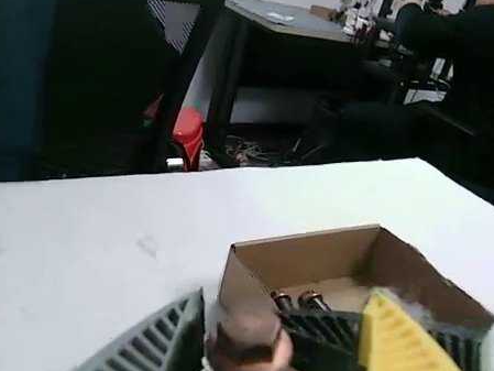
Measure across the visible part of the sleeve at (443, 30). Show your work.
Physical size ≈ 11.7 cm
Edges: (442, 57), (444, 16)
Apparent size = √((444 − 442)² + (57 − 16)²) = 41 px
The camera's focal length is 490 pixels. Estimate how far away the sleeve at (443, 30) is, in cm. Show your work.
Distance from the camera = focal length × physical size / apparent size = 490 × 11.7 / 41 = 139.8 cm
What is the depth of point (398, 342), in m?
0.100
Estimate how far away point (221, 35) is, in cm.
206.6
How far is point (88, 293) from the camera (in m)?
0.348
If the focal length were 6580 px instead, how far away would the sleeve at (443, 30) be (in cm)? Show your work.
Distance from the camera = focal length × physical size / apparent size = 6580 × 11.7 / 41 = 1877.7 cm
